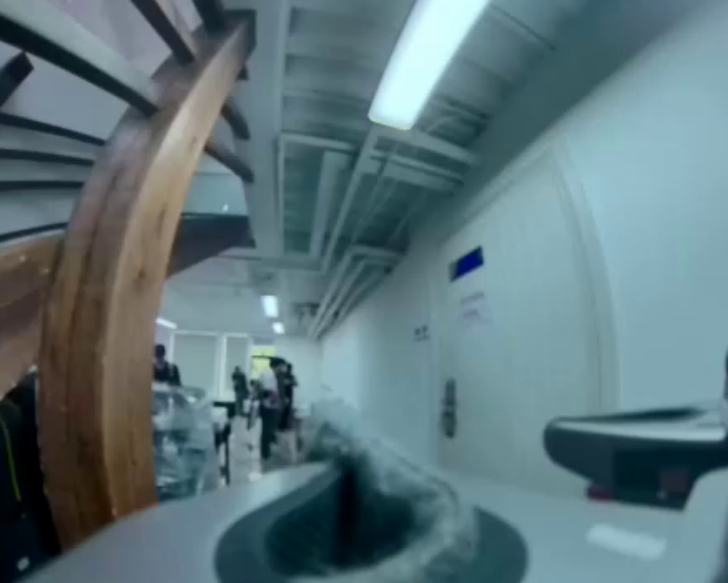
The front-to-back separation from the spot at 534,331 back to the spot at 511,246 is 0.6 ft.
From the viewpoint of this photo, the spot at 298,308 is 13.6 ft away.
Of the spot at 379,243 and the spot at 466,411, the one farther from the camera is the spot at 379,243.
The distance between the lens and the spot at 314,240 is 6.9 ft.
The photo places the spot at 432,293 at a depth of 5.4 ft.
